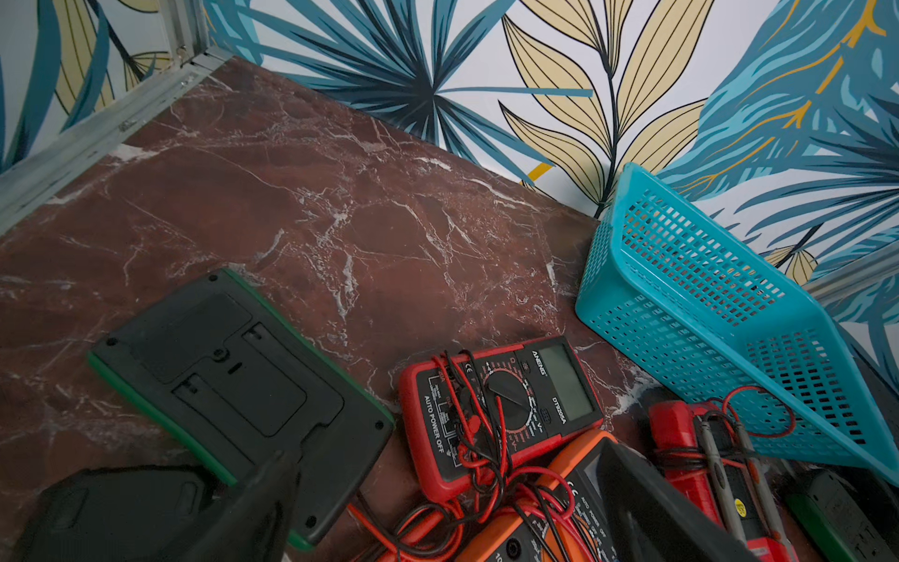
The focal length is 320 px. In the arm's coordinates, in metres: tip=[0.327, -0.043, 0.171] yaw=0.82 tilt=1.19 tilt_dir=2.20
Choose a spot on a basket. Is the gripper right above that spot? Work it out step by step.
Basket: pixel (679, 334)
Where the gripper would land: (350, 506)
Error right in the picture ≈ 0.284 m
Error up in the picture ≈ 0.138 m
Picture right, in the arm's axes = (cos(yaw), sin(yaw)) = (cos(0.82), sin(0.82)) = (0.682, 0.731)
Picture up, in the arm's axes = (-sin(yaw), cos(yaw)) = (-0.731, 0.682)
Move = error right × picture right + error up × picture up = 0.284 × (0.682, 0.731) + 0.138 × (-0.731, 0.682) = (0.093, 0.302) m
Goal = tip + move = (0.327, -0.043) + (0.093, 0.302) = (0.420, 0.259) m
Length of the move = √(0.093² + 0.302²) = 0.316 m
Lined up (within 0.02 m)? 0.316 ≥ 0.02, so no
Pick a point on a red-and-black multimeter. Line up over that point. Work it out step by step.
Red-and-black multimeter: pixel (532, 373)
Where the gripper would land: (350, 506)
Error right in the picture ≈ 0.137 m
Error up in the picture ≈ 0.095 m
Picture right, in the arm's axes = (cos(yaw), sin(yaw)) = (cos(0.82), sin(0.82)) = (0.682, 0.731)
Picture up, in the arm's axes = (-sin(yaw), cos(yaw)) = (-0.731, 0.682)
Move = error right × picture right + error up × picture up = 0.137 × (0.682, 0.731) + 0.095 × (-0.731, 0.682) = (0.024, 0.165) m
Goal = tip + move = (0.327, -0.043) + (0.024, 0.165) = (0.351, 0.122) m
Length of the move = √(0.024² + 0.165²) = 0.167 m
Already lined up (within 0.02 m)? 0.167 ≥ 0.02, so no
